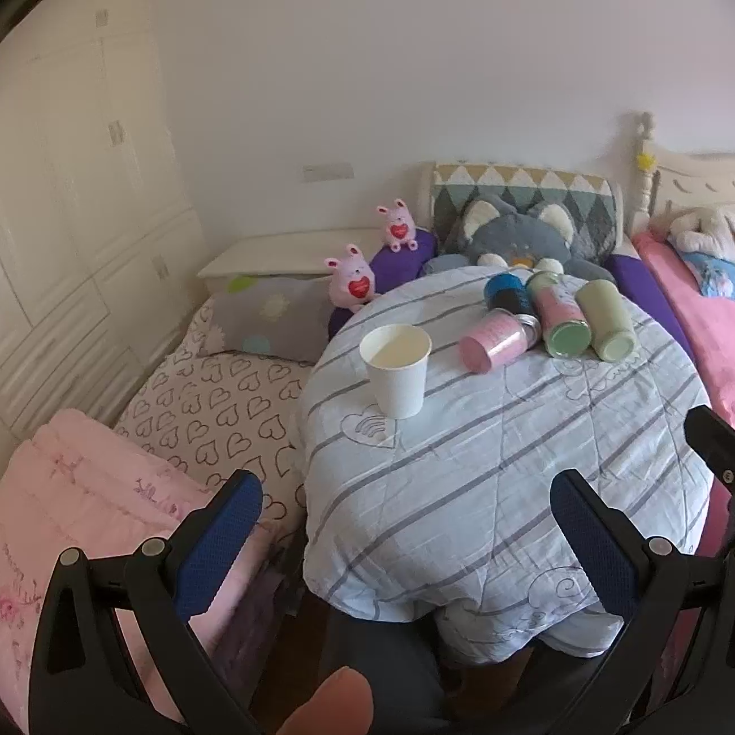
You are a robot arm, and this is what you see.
Is the white paper cup at <394, 353>'s width under 50 millimetres? (yes/no)
Answer: No
Tell me how wide the pink can at <497, 338> is. Roughly is fine.
Answer: It measures about 62 millimetres.
Could you figure out which of the striped cloth at <428, 511> and the white paper cup at <394, 353> is farther away?
Answer: Farther: the white paper cup
What is the real-world size of the pink can at <497, 338> at its longest? Roughly is fine.
Answer: Roughly 88 millimetres.
how long is the white paper cup at <394, 353> actually, not in the image
Roughly is fine.
Answer: That's around 101 millimetres.
What's the range from the camera to the pink can at <497, 338>? Roughly is fine.
Answer: Around 407 millimetres.
